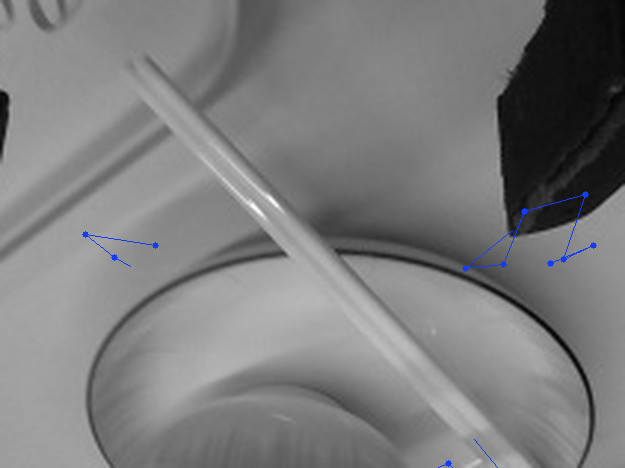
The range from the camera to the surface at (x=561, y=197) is 83 millimeters.
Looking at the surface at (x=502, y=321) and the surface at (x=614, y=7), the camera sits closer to the surface at (x=614, y=7).
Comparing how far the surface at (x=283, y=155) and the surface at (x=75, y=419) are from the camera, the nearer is the surface at (x=283, y=155).
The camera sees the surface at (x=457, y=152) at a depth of 199 millimeters.
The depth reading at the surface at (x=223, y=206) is 216 millimeters.
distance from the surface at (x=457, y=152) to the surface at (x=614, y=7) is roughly 135 millimeters
